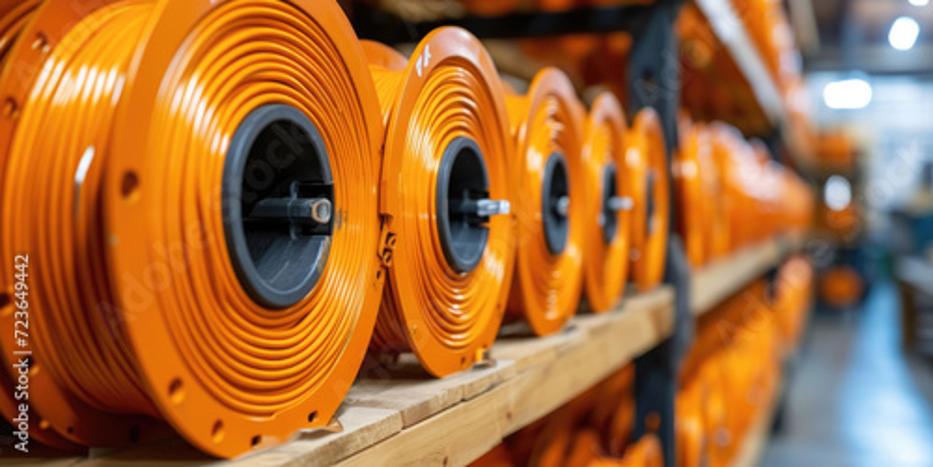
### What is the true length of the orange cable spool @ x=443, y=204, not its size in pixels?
1.2ft.

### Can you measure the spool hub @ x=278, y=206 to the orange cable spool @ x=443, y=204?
0.9ft.

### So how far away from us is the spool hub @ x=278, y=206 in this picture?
3.9ft.

